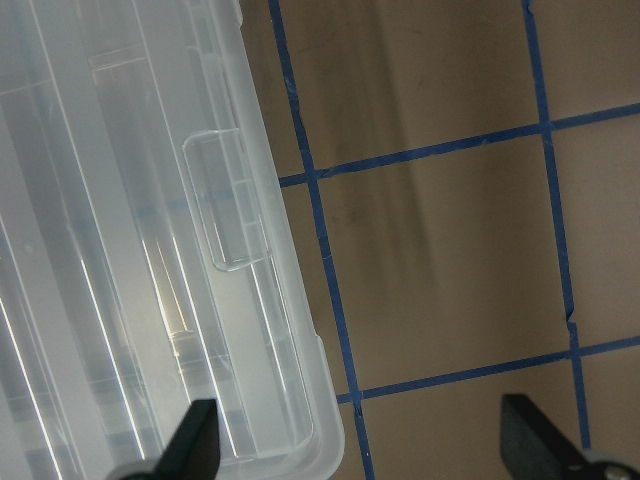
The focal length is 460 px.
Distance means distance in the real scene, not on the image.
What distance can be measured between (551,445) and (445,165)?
14.64 inches

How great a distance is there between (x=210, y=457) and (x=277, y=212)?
208 millimetres

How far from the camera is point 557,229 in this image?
46.8 centimetres

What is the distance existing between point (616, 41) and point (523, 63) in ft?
0.301

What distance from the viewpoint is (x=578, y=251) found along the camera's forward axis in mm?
471

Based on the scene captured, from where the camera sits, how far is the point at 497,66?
1.467 ft

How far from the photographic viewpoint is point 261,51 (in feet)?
1.461

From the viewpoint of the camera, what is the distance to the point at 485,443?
500 mm

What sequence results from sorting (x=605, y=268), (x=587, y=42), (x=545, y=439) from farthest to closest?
1. (x=605, y=268)
2. (x=587, y=42)
3. (x=545, y=439)

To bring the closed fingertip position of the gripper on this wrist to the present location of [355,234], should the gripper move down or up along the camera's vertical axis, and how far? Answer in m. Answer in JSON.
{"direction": "up", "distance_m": 0.062}

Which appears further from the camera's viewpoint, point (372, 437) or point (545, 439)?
point (372, 437)

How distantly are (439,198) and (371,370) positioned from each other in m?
0.193

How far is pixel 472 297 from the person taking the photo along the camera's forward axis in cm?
47.8

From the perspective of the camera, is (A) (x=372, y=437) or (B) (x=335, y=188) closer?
(B) (x=335, y=188)

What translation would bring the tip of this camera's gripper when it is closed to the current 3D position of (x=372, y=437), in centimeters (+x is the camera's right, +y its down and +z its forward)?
(3.9, 15.7, 33.9)

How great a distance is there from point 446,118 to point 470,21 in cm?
9.3

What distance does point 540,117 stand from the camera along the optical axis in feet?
1.487

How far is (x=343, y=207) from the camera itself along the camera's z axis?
18.32 inches

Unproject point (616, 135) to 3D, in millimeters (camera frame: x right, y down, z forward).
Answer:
(287, -100, 455)

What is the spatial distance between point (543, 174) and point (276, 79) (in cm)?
28.0

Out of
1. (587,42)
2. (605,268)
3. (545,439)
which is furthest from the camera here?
(605,268)

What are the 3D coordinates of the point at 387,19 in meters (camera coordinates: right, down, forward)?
(0.059, -0.208, 0.441)

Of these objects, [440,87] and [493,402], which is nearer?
[440,87]

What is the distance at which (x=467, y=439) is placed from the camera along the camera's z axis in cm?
49.9

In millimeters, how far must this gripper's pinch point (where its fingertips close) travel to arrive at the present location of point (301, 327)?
177

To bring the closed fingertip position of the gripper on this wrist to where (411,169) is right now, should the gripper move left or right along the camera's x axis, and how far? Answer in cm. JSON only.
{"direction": "right", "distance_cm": 7.4}

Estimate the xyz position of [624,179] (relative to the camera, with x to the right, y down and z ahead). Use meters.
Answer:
(0.299, -0.057, 0.461)
